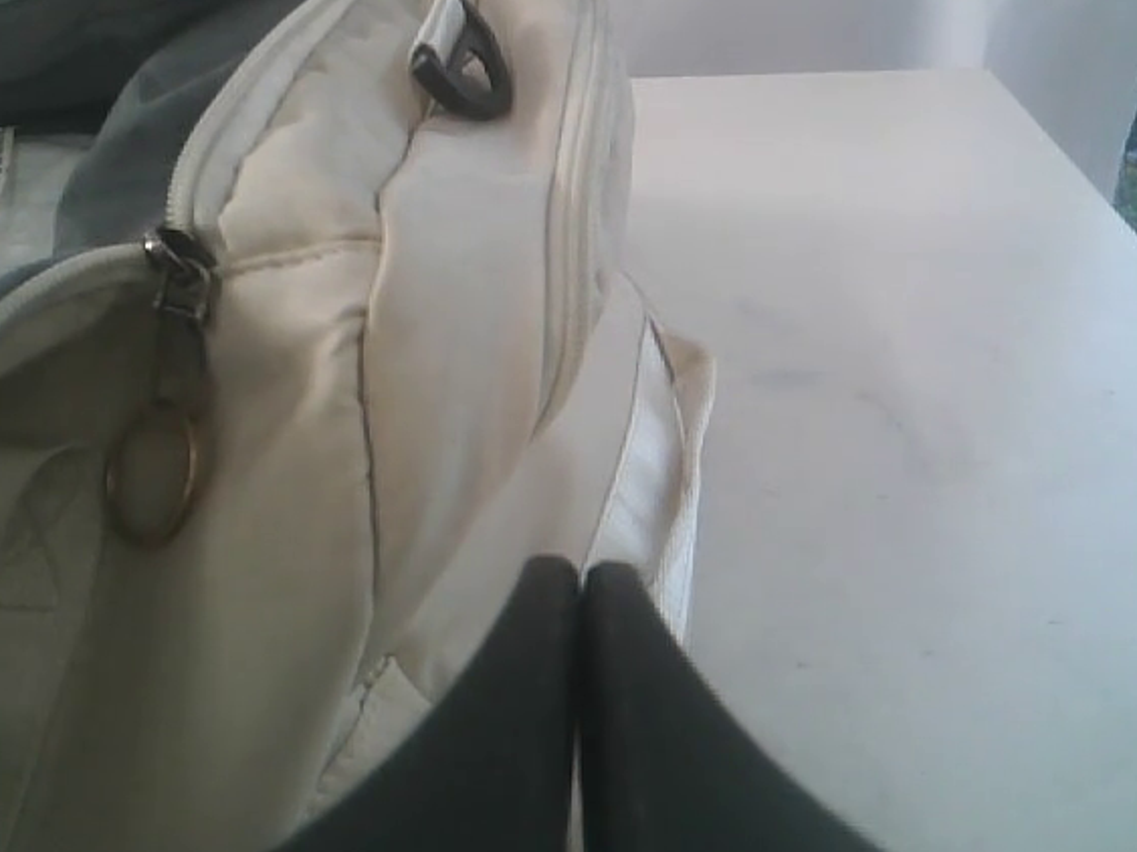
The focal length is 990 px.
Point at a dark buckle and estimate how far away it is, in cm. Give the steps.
Position in the image: (465, 51)
Edge pixels: (427, 21), (501, 116)
Apparent size = sqrt((501 - 427)^2 + (116 - 21)^2) = 120 px
Real size: about 3.1 cm
Distance from the camera = focal length * real size / apparent size = 990 * 3.1 / 120 = 25.6 cm
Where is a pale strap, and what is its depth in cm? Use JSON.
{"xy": [655, 477], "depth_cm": 34.2}
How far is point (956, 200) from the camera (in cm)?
54.9
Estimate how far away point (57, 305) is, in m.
0.182
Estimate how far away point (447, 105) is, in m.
0.258
